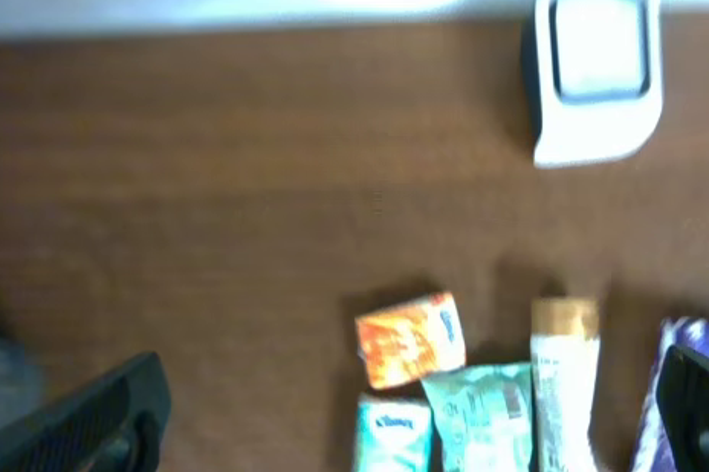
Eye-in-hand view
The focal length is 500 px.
What is the longest dimension of the orange packet seen at (410, 335)? Give it in millimetres. Tell me briefly.
Answer:
Roughly 75 mm.
Tell me if the orange packet seen at (410, 335) would slide into a 100 mm opening without touching the sides. (yes/no)
Answer:
Yes
Distance from the white bottle seen at (563, 315) to the orange packet seen at (410, 335)? Give it in millimetres. Tell me briefly.
Answer:
The distance is about 111 mm.
